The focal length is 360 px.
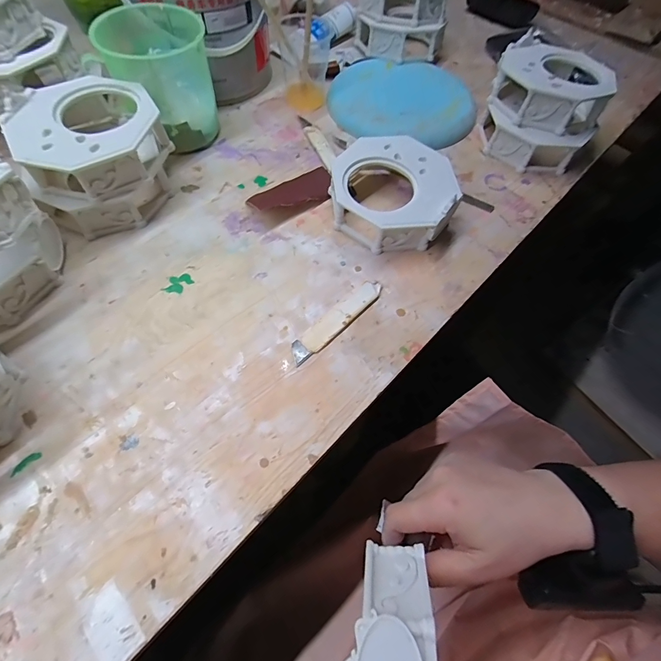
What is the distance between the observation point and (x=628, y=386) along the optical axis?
120.5cm

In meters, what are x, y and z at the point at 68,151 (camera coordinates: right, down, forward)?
(-0.206, -0.141, 0.285)

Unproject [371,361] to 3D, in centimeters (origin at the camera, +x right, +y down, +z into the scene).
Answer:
(3.2, 2.5, 28.8)

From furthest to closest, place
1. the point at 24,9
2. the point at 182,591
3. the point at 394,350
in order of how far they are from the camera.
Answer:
the point at 24,9
the point at 394,350
the point at 182,591

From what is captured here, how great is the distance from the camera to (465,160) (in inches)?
16.50

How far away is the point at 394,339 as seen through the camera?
30.0cm

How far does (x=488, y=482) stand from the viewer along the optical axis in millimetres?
244

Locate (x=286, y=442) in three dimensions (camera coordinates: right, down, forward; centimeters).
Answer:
(-3.1, 7.9, 25.5)

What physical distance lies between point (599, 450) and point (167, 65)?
1.386 meters

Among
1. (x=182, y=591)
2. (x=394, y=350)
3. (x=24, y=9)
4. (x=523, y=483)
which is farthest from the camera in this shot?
(x=24, y=9)

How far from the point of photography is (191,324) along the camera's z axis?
11.65 inches

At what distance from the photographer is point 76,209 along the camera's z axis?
0.309 meters

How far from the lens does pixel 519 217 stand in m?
0.378

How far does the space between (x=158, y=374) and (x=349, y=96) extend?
1.309 ft

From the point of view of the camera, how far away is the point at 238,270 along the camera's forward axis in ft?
1.063

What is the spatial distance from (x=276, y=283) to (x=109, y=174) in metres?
0.160

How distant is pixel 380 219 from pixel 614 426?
3.858 ft

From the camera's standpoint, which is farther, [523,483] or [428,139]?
[428,139]

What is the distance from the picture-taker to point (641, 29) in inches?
23.72

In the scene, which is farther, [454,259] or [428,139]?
[428,139]

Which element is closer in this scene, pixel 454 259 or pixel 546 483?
pixel 546 483

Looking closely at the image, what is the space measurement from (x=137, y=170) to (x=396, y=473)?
16.64 inches

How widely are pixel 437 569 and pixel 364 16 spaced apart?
632 millimetres
